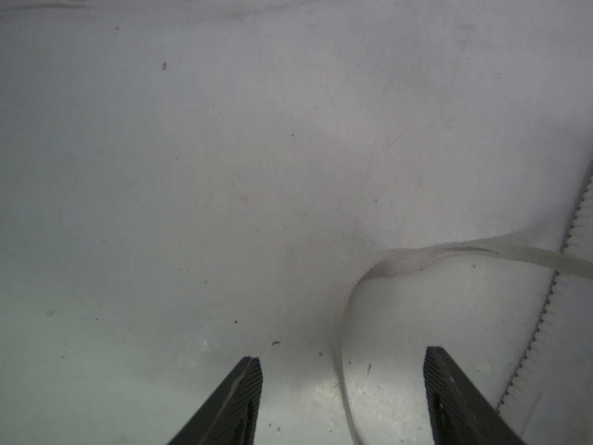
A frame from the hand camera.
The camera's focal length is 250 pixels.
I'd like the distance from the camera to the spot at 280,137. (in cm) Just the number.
11.4
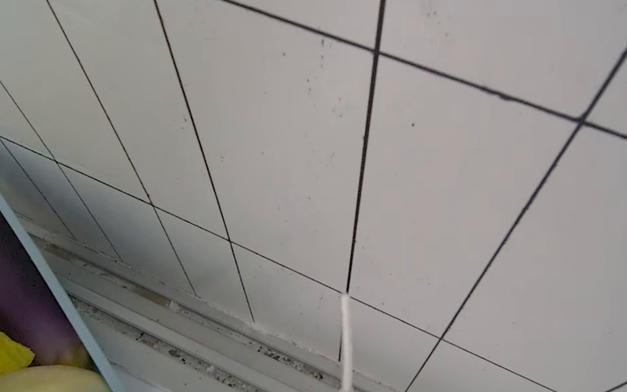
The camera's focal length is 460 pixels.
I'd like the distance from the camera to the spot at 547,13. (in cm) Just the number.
11.8
